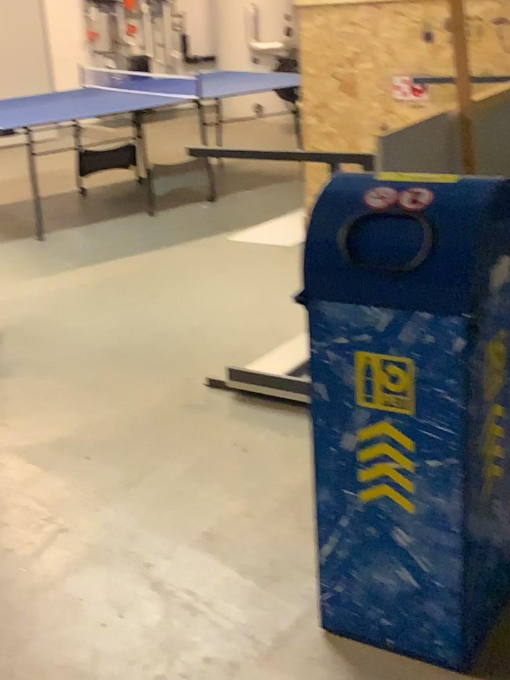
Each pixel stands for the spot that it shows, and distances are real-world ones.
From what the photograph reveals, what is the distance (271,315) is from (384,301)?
251cm

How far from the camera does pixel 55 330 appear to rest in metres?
4.72

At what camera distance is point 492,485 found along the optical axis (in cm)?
217

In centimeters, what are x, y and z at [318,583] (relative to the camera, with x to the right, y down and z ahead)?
(15, 58, 241)

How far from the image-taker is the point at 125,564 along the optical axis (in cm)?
276

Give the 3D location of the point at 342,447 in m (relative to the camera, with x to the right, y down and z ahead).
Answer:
(0.19, 0.24, 2.23)

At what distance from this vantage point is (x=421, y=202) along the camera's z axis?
200 centimetres

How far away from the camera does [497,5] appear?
16.3ft

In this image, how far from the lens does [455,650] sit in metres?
2.27

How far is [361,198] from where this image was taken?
2.08m

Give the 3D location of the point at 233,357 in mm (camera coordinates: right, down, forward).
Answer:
(-88, 75, 4176)

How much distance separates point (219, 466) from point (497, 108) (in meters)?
2.09

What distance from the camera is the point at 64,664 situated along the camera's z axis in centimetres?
237

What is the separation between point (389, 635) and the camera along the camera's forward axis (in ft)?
7.64
